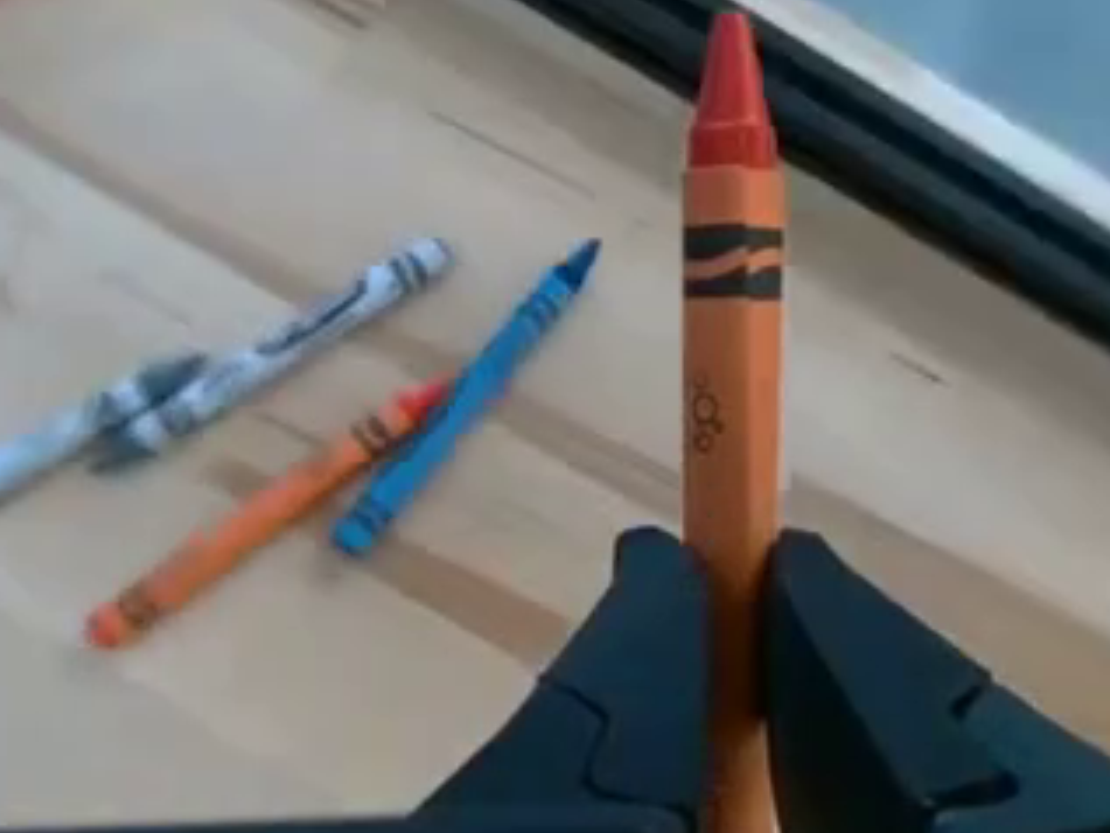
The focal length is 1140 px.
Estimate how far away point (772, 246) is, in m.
0.097
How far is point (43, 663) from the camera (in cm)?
24.0
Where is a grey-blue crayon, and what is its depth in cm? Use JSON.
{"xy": [12, 463], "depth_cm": 24.3}
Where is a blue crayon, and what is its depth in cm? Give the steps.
Position in the image: (477, 386)
Edges: (343, 547), (597, 244)
Size in pixels = sqrt((597 - 343)^2 + (547 - 244)^2) = 395 px
Real size: about 9.2 cm
Distance = focal length * real size / size in pixels = 1140 * 9.2 / 395 = 26.6 cm
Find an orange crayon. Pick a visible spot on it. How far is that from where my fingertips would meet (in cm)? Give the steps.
Where the fingertips would meet: at (755, 584), depth: about 10.9 cm
Orange crayon: at (208, 554), depth: about 24.5 cm
Ahead = object depth - fingertip depth = 24.5 - 10.9 = 13.6 cm
Right of the fingertips: about -10.5 cm
Down from the fingertips: about 1.7 cm
Straight-line distance = sqrt(ahead^2 + right^2 + down^2) = sqrt(13.6^2 + (-10.5)^2 + 1.7^2) = 17.3 cm
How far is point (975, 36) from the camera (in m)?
1.334
